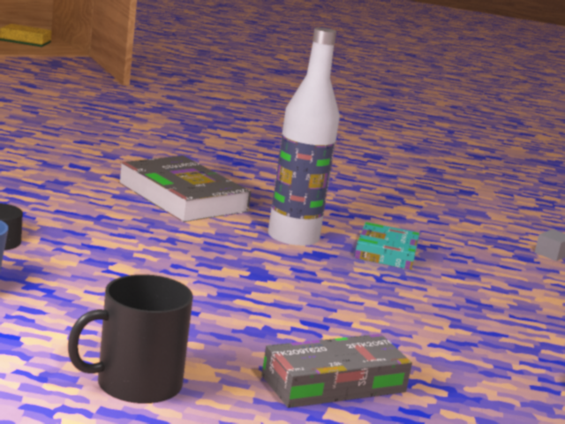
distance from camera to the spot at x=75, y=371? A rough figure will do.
Approximately 1.0 meters.
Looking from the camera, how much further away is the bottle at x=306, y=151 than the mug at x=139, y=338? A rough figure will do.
Approximately 0.4 meters.
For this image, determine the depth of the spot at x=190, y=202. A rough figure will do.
Approximately 1.4 meters.
